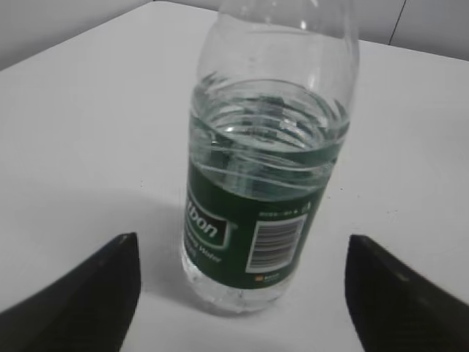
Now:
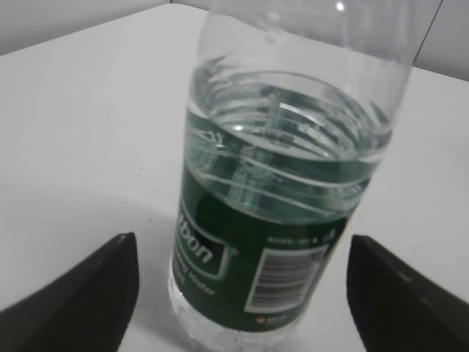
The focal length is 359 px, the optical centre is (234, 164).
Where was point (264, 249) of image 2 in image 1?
[257, 222]
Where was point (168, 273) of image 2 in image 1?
[181, 250]
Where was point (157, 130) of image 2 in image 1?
[155, 128]
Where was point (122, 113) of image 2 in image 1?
[121, 115]
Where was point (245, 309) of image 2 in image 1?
[246, 271]
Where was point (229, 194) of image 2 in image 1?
[226, 181]
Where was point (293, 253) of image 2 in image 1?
[279, 222]
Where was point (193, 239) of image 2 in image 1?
[201, 219]
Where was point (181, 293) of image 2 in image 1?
[194, 264]
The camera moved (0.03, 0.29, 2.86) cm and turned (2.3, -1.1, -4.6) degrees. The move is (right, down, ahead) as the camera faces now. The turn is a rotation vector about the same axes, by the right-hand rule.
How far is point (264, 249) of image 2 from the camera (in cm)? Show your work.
In image 1: (257, 222)
Lens distortion: small
With the camera's turn undone = (257, 222) rotated by (-2.3, 1.1, 4.6) degrees = (259, 239)
Shift in y = 239 - 249 = -10 px
Pixels from centre = 239 - 164 = 75 px
Depth = (focal length * move down - pixels from centre * move ahead) / shift = (359 * 0.29 - 75 * 2.86) / (-10) = (104.11 - 214.5) / (-10) = -110.39 / (-10) = 11.0 cm
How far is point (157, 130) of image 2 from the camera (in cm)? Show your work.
In image 1: (155, 128)
Lens distortion: small
With the camera's turn undone = (155, 128) rotated by (-2.3, 1.1, 4.6) degrees = (165, 137)
Shift in x = 165 - 157 = 8 px, too small to triangulate
Depth ≈ 27.0 cm
